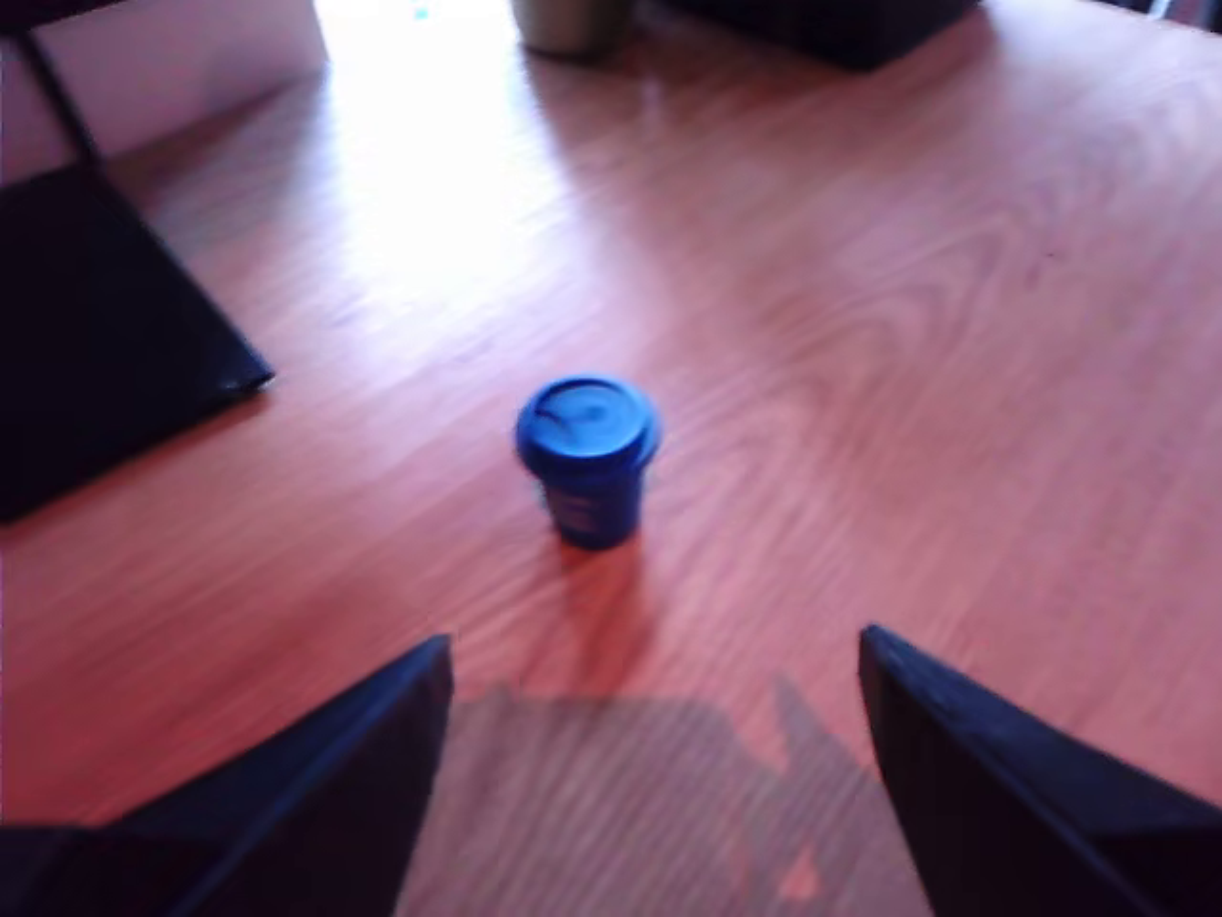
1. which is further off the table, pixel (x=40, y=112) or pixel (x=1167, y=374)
pixel (x=40, y=112)
